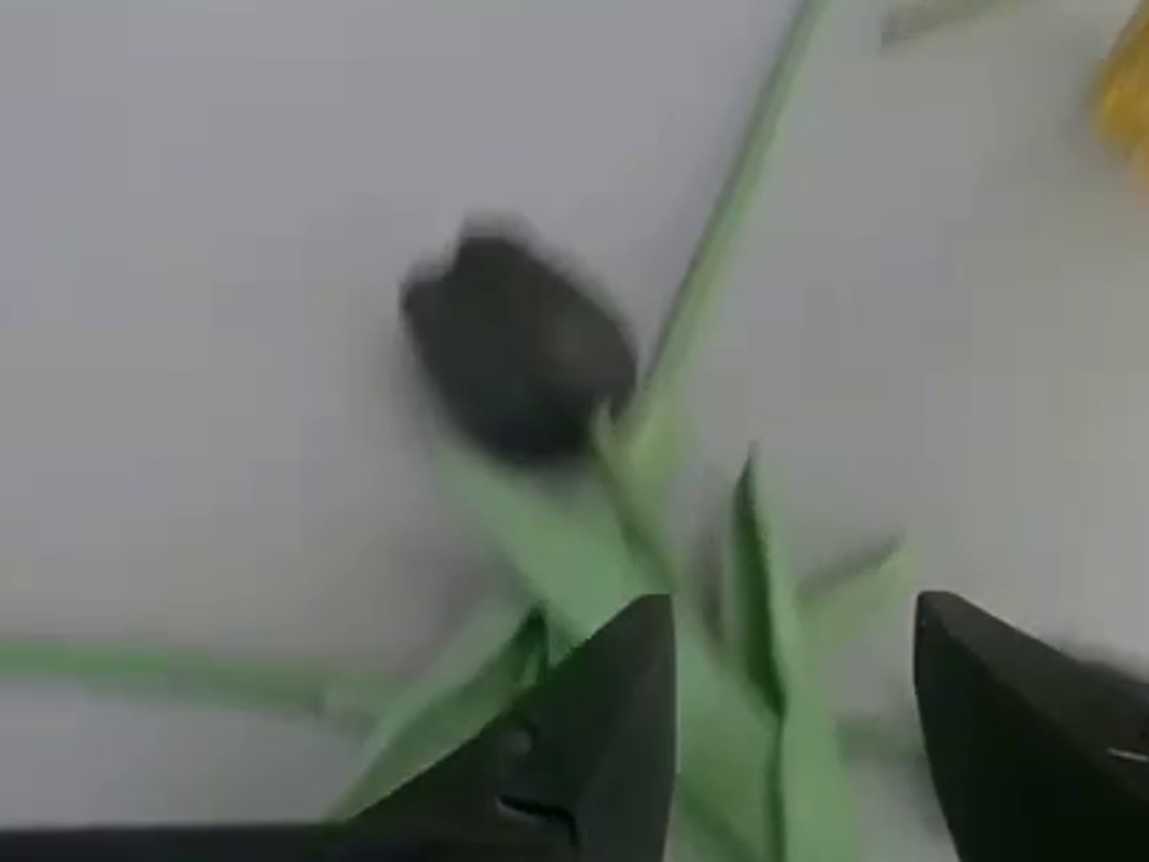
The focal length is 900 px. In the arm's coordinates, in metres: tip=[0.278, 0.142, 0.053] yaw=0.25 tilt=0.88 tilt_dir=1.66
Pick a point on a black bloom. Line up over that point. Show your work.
Black bloom: at (517, 344)
Spot straight below the gripper: (711, 729)
Gap right in the picture ≈ -0.039 m
Gap up in the picture ≈ 0.061 m
Picture right, in the arm's axes = (cos(yaw), sin(yaw)) = (cos(0.25), sin(0.25)) = (0.969, 0.247)
Picture up, in the arm's axes = (-sin(yaw), cos(yaw)) = (-0.247, 0.969)
Move = gap right × picture right + gap up × picture up = -0.039 × (0.969, 0.247) + 0.061 × (-0.247, 0.969) = (-0.053, 0.049) m
Target = tip + move = (0.278, 0.142) + (-0.053, 0.049) = (0.225, 0.191) m
Length of the move = √((-0.053)² + 0.049²) = 0.072 m
Already lined up (within 0.02 m)? 0.072 ≥ 0.02, so no
